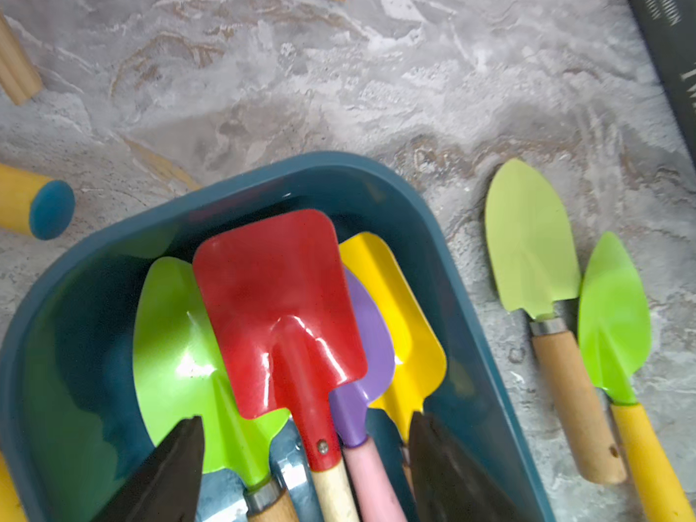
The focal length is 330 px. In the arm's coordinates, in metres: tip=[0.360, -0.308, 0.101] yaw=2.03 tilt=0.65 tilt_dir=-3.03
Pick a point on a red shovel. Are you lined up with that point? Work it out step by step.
Red shovel: at (277, 312)
Spot straight below the gripper: (271, 371)
Offset right in the image ≈ 0.002 m
Offset up in the image ≈ 0.027 m
Image right, in the arm's axes = (cos(yaw), sin(yaw)) = (cos(2.03), sin(2.03)) = (-0.443, 0.896)
Image up, in the arm's axes = (-sin(yaw), cos(yaw)) = (-0.896, -0.443)
Move = offset right × image right + offset up × image up = 0.002 × (-0.443, 0.896) + 0.027 × (-0.896, -0.443) = (-0.025, -0.010) m
Target = tip + move = (0.360, -0.308) + (-0.025, -0.010) = (0.335, -0.318) m
Distance to move = √((-0.025)² + (-0.010)²) = 0.027 m
Lined up (within 0.02 m)? 0.027 ≥ 0.02, so no
